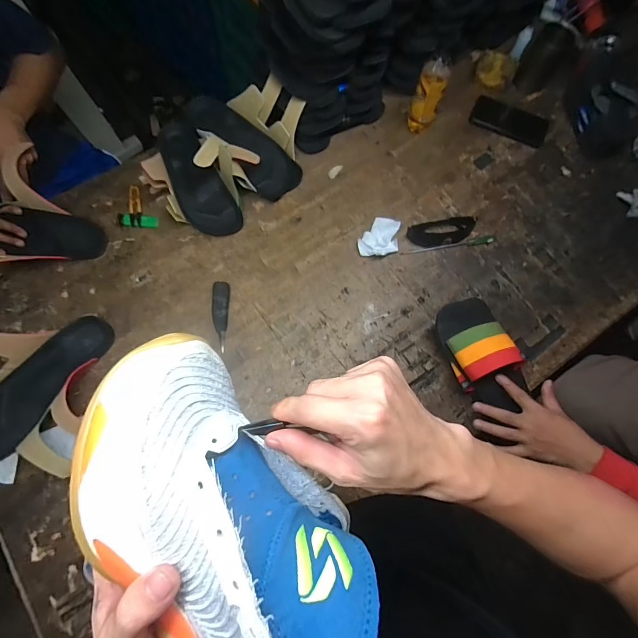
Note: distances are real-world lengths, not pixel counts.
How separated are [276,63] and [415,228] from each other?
0.41 meters

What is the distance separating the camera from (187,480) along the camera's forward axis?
0.656 feet

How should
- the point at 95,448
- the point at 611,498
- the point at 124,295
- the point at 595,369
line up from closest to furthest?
the point at 95,448 → the point at 611,498 → the point at 124,295 → the point at 595,369

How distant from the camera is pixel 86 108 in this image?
130.7 cm

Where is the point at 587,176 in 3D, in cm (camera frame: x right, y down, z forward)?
(59.6, -31.6, 78.6)

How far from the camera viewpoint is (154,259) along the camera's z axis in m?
0.71

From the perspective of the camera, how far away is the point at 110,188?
760 mm

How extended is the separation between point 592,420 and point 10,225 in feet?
4.04

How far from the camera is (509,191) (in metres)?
0.78

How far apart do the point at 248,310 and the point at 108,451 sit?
0.50 metres

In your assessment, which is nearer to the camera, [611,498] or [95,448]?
[95,448]

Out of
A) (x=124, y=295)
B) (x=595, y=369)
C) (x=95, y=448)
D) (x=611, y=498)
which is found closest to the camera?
(x=95, y=448)

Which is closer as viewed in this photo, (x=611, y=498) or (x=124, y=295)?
(x=611, y=498)

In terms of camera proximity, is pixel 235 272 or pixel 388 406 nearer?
pixel 388 406

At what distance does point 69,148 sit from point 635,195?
4.387 ft

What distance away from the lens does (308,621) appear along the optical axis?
0.19 meters

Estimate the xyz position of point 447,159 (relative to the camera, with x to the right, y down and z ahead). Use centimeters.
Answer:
(29.0, -35.9, 80.0)

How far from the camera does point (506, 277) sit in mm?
717

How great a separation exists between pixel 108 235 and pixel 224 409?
630 mm

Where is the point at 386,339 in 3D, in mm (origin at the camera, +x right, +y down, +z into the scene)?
(128, 39, 673)

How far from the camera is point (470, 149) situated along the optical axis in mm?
808

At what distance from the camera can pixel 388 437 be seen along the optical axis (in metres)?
0.21

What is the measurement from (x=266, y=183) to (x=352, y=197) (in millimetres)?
185
